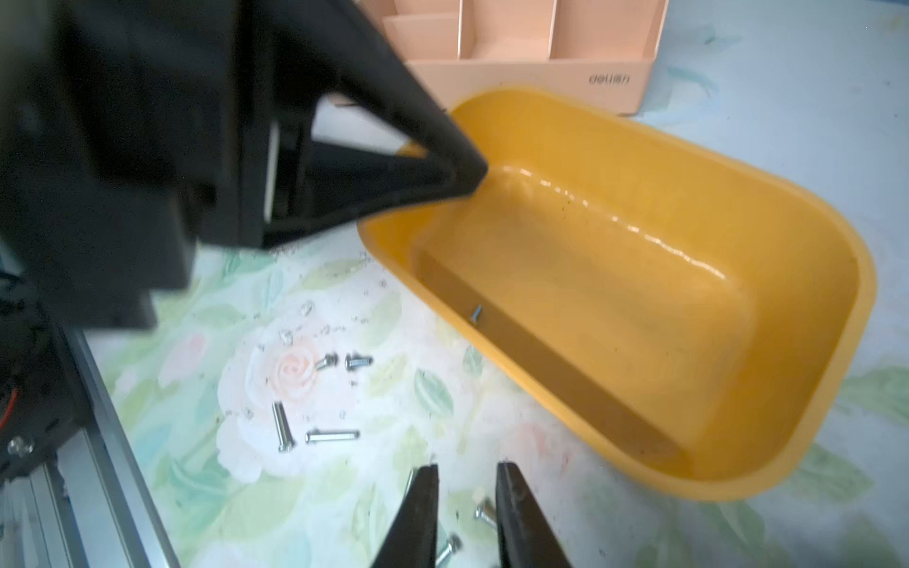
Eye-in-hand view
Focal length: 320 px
Compute the lateral displacement of the small silvery screw @ x=329, y=359 from the center of the fingertips. Give it in cm. Round it. Answer in JSON. Positive means right.
=> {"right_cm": -9}
Need to align with the storage box @ x=575, y=48: what's my horizontal and vertical correction? Give it in cm. Round it. Answer in JSON. Use signs: + is right and down.
=> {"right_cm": 11, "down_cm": -15}
How far does the camera sit from the storage box @ x=575, y=48? Give it in cm. Round it. Answer in JSON.
=> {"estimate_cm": 31}
